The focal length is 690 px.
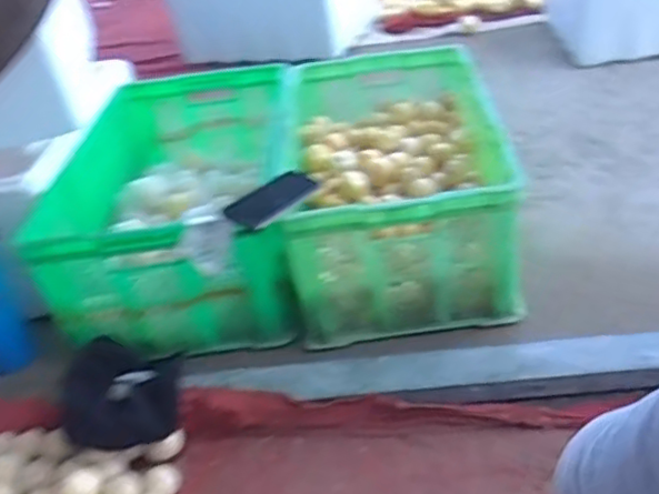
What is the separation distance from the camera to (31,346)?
1284 mm

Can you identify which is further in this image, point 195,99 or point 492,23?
point 492,23

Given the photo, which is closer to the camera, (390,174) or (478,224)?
(478,224)

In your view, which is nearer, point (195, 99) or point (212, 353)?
point (212, 353)

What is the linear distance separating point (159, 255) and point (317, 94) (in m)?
0.584

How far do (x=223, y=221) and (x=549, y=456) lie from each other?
57.1 centimetres

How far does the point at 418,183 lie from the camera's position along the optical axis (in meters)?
1.233

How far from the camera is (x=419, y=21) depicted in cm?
239.3

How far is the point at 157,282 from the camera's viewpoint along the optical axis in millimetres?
1142

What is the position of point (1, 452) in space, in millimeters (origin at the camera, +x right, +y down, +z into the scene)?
(-467, 292, 1067)

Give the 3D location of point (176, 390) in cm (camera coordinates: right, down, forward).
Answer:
(-22.8, 21.4, 108.3)

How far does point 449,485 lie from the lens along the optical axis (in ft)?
3.078

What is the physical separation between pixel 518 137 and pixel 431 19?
92.1cm

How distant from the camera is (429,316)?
1.144 meters

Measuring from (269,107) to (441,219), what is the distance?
62.7 centimetres

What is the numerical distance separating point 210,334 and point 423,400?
0.391m

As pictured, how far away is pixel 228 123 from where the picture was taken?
5.088 ft

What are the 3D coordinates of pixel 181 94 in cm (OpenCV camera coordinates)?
(-32.3, -33.7, 153.2)

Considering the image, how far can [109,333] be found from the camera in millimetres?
1191

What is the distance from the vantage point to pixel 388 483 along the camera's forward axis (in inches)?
37.71

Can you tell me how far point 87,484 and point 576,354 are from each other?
711 mm

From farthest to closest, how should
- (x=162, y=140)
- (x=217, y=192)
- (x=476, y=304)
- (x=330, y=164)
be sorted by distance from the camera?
(x=162, y=140) → (x=217, y=192) → (x=330, y=164) → (x=476, y=304)

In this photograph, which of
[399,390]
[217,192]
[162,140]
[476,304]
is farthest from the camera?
[162,140]
